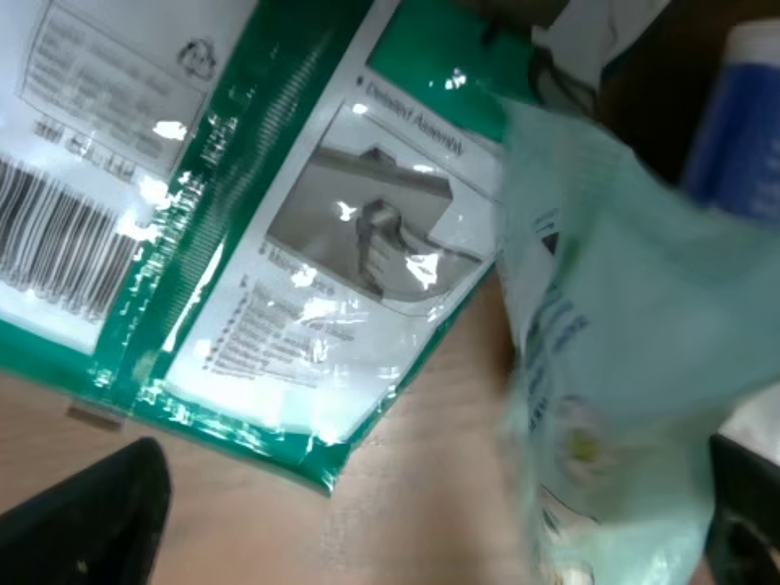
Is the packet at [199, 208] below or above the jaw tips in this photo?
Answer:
above
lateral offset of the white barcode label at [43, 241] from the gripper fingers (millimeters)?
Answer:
91 to the left
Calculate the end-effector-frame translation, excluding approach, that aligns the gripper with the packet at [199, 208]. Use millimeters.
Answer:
52 to the left, 37 up
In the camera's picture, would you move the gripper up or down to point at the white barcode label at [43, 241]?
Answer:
up
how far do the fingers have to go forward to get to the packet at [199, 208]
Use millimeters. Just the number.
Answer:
49
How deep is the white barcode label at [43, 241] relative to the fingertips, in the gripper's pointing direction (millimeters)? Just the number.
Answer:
48
